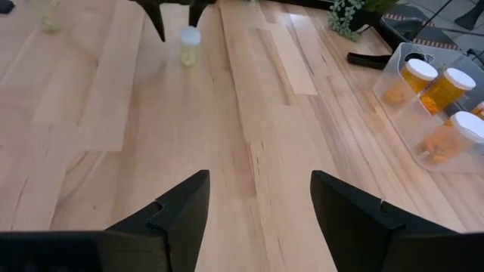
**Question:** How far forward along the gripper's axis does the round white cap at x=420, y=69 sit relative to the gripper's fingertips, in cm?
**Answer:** Around 28.0 centimeters

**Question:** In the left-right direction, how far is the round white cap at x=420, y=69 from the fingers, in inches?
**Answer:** Right 10.1 inches

